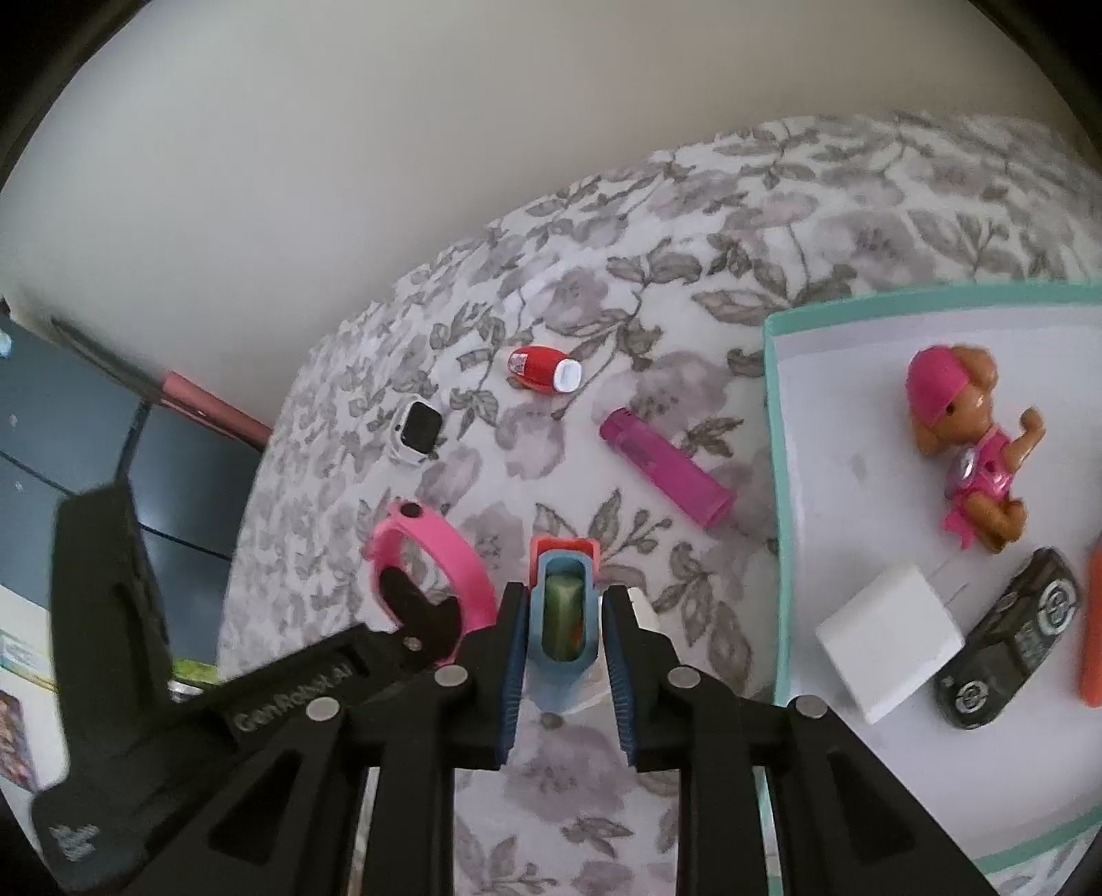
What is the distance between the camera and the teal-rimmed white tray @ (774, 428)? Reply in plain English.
In camera coordinates, the teal-rimmed white tray @ (774, 428) has a depth of 144 millimeters.
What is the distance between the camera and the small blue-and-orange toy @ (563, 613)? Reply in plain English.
In camera coordinates, the small blue-and-orange toy @ (563, 613) has a depth of 113 millimeters.
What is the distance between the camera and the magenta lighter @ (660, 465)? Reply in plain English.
In camera coordinates, the magenta lighter @ (660, 465) has a depth of 195 millimeters.
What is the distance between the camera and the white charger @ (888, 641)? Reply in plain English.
In camera coordinates, the white charger @ (888, 641) has a depth of 96 millimeters.
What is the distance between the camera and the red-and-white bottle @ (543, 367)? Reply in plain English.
In camera coordinates, the red-and-white bottle @ (543, 367) has a depth of 248 millimeters.
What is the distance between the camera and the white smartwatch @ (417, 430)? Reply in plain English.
In camera coordinates, the white smartwatch @ (417, 430) has a depth of 312 millimeters.
